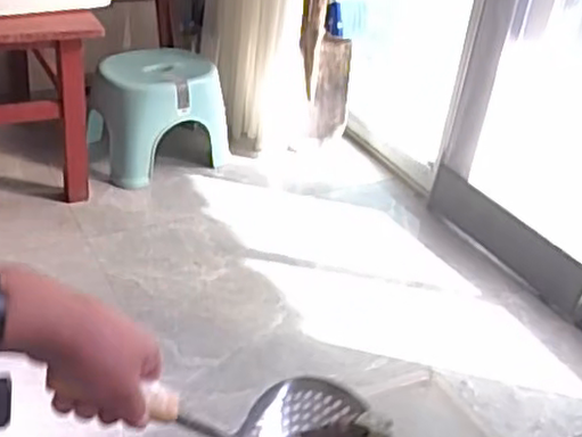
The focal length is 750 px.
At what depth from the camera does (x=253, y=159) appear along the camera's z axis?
6.448ft

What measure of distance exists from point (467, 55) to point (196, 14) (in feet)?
3.09

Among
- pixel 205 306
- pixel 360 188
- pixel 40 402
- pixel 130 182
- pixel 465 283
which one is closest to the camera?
pixel 40 402

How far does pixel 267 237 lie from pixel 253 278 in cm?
18.2

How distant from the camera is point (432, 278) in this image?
159.3 centimetres

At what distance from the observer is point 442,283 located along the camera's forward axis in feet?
5.20

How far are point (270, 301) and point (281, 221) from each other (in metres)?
0.32

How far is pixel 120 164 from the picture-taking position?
1.75 metres

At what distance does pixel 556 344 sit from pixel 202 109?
3.024ft

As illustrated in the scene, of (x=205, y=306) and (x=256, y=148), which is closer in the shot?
(x=205, y=306)

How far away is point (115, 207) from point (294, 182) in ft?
1.61

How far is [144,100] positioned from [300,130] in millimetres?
478

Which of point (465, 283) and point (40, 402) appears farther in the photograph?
point (465, 283)

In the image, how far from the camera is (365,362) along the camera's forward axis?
1329 millimetres

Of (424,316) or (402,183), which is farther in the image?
(402,183)

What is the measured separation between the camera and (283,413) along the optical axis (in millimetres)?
771

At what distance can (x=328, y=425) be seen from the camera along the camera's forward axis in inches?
30.61

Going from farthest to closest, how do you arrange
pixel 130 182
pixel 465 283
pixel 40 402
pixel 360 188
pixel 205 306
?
pixel 360 188 > pixel 130 182 > pixel 465 283 > pixel 205 306 > pixel 40 402

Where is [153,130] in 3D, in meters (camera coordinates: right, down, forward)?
(-0.312, -0.200, 1.696)

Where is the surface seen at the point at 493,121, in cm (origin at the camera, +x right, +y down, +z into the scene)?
(44.3, -21.3, 164.7)

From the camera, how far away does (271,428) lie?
2.491 feet

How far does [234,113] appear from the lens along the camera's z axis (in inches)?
81.48

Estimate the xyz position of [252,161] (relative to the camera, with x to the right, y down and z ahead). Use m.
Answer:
(-0.101, -0.150, 1.962)
